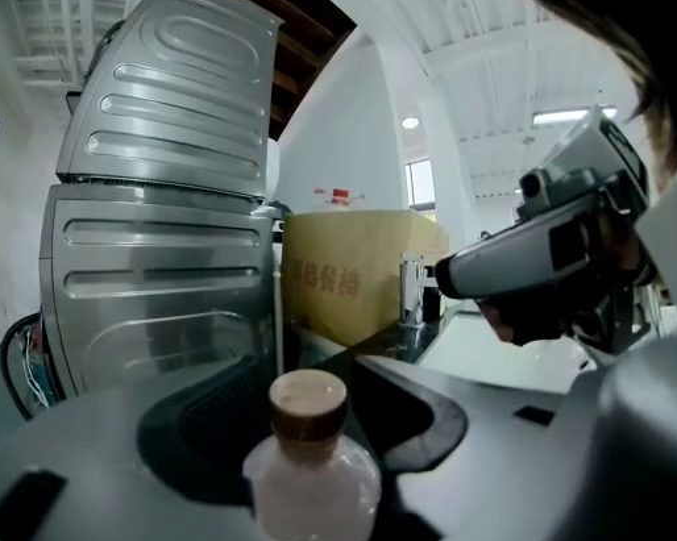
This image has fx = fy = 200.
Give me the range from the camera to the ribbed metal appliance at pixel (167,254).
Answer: I'd say 298 mm.
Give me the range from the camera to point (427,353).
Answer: I'd say 314 mm.
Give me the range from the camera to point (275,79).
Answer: I'd say 1067 mm.
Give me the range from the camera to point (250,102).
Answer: I'd say 397 mm.
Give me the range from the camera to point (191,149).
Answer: I'd say 307 mm.
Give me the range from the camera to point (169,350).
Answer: I'd say 296 mm.
